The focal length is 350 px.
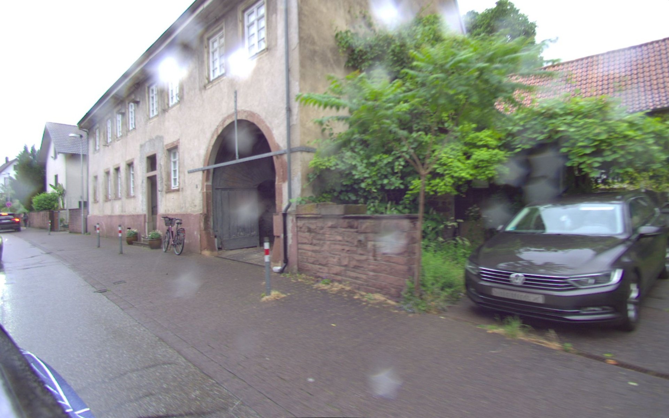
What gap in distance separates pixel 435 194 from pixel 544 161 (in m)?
2.75

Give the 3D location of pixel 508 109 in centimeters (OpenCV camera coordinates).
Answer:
(225, -119, 436)

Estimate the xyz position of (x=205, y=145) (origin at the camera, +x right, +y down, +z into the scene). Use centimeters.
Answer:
(-372, -183, 1044)

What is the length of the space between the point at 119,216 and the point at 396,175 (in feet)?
49.0

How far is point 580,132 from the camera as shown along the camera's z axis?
609cm

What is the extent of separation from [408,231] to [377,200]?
298 cm

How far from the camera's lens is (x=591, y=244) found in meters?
5.98

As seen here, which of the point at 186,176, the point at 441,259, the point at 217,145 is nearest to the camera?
the point at 441,259

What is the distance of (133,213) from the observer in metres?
15.3

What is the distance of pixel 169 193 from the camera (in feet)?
40.9

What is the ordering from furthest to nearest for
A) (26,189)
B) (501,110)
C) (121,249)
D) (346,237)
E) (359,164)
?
(26,189) > (121,249) > (359,164) > (346,237) > (501,110)

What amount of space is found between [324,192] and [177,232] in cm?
563

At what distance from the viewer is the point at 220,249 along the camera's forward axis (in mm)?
10936

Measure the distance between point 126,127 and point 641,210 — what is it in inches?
732

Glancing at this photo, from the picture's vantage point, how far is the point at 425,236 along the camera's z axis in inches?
189

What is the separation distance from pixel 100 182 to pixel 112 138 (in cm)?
310

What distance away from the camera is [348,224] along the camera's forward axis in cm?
593

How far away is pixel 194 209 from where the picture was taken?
435 inches

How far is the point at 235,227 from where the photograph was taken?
11.0 metres

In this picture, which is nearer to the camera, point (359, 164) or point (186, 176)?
point (359, 164)

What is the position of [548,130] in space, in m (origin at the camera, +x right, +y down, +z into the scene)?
(4.38, -1.51, 6.95)

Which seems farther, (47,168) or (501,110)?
(47,168)

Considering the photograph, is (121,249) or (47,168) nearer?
(121,249)
